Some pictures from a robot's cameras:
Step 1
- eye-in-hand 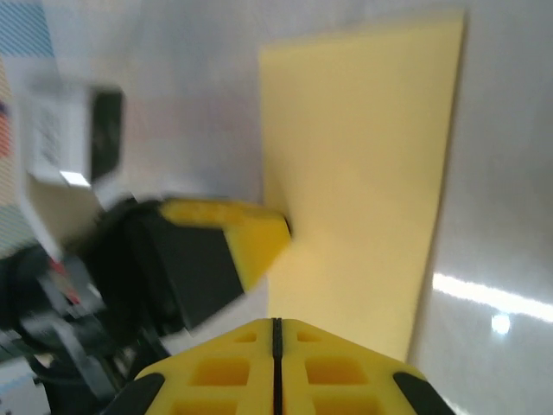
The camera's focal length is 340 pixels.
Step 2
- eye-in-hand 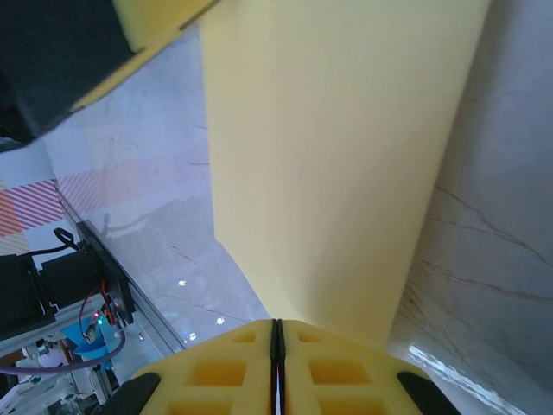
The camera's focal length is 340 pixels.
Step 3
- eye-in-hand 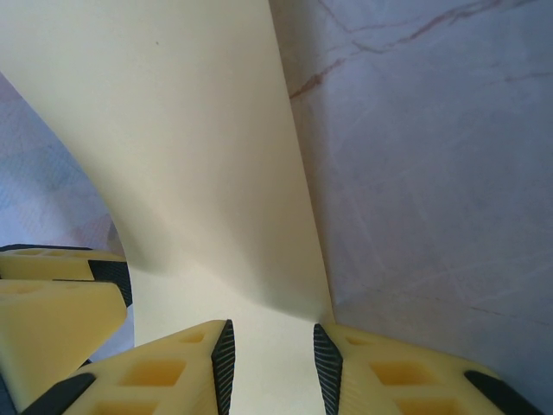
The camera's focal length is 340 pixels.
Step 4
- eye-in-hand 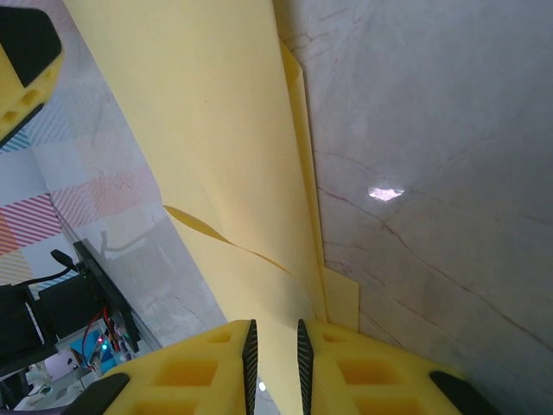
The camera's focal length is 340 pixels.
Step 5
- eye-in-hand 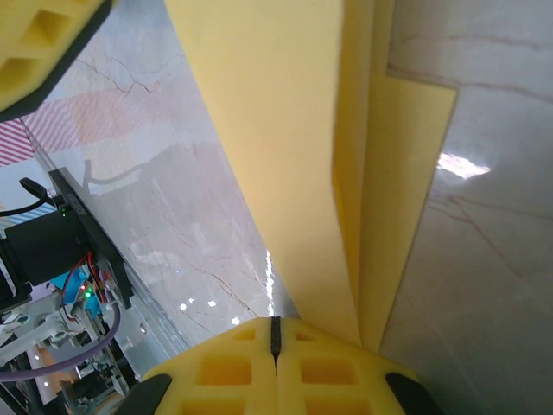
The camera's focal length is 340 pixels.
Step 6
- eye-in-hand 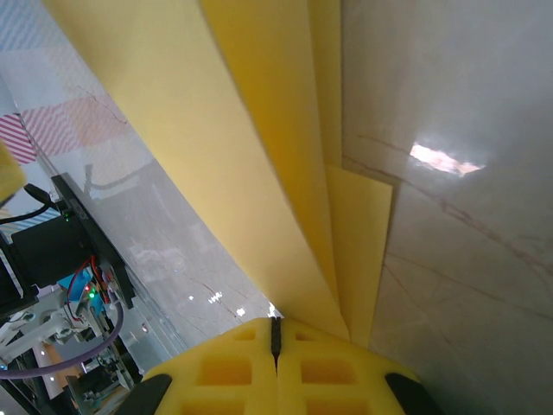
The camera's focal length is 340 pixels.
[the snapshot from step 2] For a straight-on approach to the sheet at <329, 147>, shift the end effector 0.014 m to the right and 0.047 m up.
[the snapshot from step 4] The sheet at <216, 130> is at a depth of 0.088 m.
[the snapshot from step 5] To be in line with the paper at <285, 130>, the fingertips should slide 0.001 m to the right.
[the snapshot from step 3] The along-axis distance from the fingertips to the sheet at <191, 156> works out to 0.018 m.
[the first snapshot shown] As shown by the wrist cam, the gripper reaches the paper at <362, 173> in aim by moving up.
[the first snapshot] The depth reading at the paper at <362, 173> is 0.137 m.
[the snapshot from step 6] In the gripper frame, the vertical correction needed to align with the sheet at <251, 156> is 0.054 m up.
